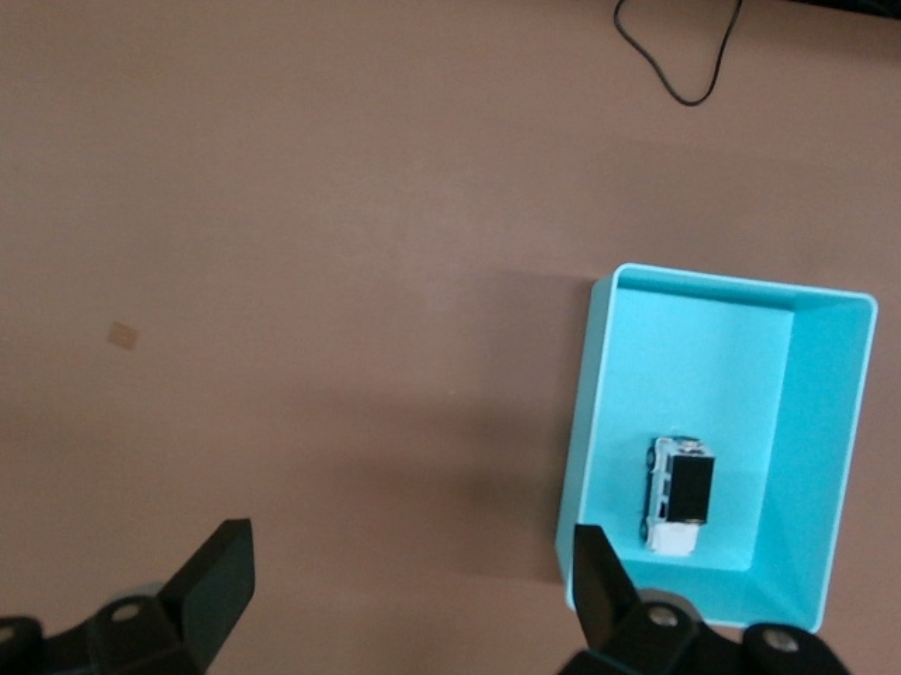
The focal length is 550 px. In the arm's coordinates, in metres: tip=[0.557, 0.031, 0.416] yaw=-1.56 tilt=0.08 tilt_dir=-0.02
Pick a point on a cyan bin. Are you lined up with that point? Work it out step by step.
Cyan bin: pixel (591, 422)
Going straight down, the gripper lands at: (439, 381)
Offset right in the picture ≈ 0.139 m
Offset up in the picture ≈ -0.029 m
Picture right, in the arm's axes = (cos(yaw), sin(yaw)) = (cos(-1.56), sin(-1.56)) = (0.011, -1.000)
Picture up, in the arm's axes = (-sin(yaw), cos(yaw)) = (1.000, 0.011)
Move = offset right × picture right + offset up × picture up = 0.139 × (0.011, -1.000) + (-0.029) × (1.000, 0.011) = (-0.027, -0.139) m
New position = tip + move = (0.557, 0.031) + (-0.027, -0.139) = (0.530, -0.108) m
Length of the move = √((-0.027)² + (-0.139)²) = 0.142 m
Lined up (within 0.02 m)? 0.142 ≥ 0.02, so no
